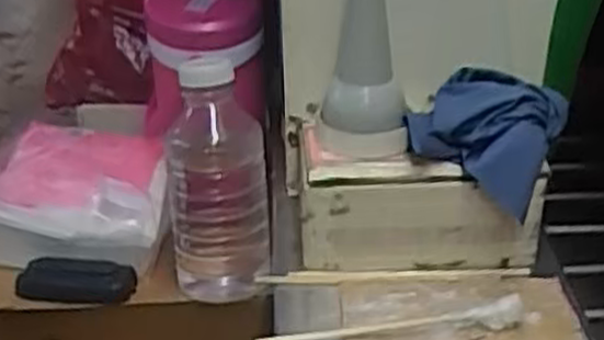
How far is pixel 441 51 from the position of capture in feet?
3.902

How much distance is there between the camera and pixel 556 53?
0.822 meters

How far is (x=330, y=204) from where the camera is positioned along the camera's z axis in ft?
2.239

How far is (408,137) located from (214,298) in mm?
260

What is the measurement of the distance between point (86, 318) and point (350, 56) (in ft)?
1.879

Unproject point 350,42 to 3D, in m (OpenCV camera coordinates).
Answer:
(0.065, -0.172, 1.178)

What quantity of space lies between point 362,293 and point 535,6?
579 millimetres

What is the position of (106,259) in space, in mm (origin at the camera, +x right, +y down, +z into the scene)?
(-190, 87, 826)

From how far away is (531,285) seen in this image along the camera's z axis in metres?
0.690

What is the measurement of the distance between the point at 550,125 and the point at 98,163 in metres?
0.455

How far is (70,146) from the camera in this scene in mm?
911

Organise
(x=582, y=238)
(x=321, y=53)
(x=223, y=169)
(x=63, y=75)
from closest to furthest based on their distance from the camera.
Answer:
1. (x=223, y=169)
2. (x=582, y=238)
3. (x=63, y=75)
4. (x=321, y=53)

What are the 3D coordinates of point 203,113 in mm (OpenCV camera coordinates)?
(-89, -51, 775)

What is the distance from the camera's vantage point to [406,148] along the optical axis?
0.705 metres

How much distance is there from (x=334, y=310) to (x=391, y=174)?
12.2 cm

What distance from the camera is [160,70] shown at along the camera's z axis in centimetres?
92.2

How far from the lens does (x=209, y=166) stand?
29.84 inches

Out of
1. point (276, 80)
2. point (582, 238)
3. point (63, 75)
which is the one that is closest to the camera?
point (582, 238)

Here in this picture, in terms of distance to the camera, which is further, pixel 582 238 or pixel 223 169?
pixel 582 238

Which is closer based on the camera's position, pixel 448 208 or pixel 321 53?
pixel 448 208

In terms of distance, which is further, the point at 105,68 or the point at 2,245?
the point at 105,68

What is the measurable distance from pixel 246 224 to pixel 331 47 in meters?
0.488

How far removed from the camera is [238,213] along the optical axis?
2.640 ft
